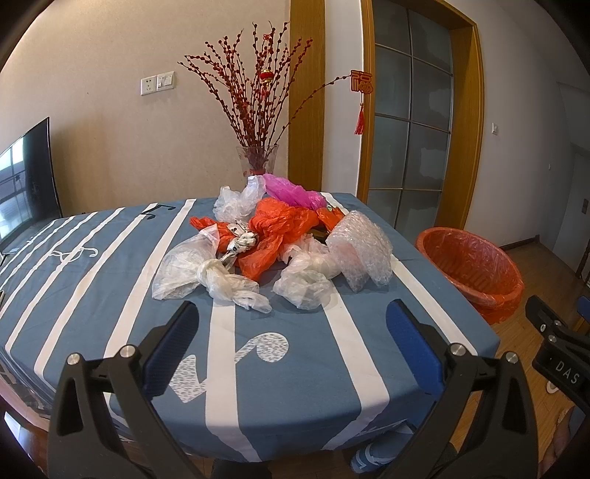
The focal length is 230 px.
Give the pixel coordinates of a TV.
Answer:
[26, 177]

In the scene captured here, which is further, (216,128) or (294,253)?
(216,128)

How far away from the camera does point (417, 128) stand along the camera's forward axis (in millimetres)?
1290

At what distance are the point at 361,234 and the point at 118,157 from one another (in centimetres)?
113.7

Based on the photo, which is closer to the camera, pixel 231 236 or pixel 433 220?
pixel 231 236

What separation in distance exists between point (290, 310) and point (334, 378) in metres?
0.100

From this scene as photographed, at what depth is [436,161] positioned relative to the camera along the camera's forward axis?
1.437 m

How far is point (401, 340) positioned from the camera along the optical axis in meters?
0.089

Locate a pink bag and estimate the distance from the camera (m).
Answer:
[291,192], 0.355 m

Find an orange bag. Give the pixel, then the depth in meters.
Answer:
[280, 228], 0.310 meters

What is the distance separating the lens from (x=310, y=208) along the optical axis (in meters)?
0.382

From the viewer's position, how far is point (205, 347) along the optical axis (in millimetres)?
202

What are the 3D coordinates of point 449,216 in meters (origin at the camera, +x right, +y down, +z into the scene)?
(1.258, -0.201, 1.512)

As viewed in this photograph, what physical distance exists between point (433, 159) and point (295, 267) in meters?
1.705

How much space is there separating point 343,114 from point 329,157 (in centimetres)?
22.4

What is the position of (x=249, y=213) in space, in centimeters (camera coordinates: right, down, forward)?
(-7.4, -4.7, 37.7)

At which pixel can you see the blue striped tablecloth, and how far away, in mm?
[111,280], 274 mm

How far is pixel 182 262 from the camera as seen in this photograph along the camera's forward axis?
285 millimetres

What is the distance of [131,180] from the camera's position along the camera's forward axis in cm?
87.2

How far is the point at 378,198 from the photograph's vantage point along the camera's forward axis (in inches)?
59.59

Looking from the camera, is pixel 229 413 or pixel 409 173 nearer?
pixel 229 413
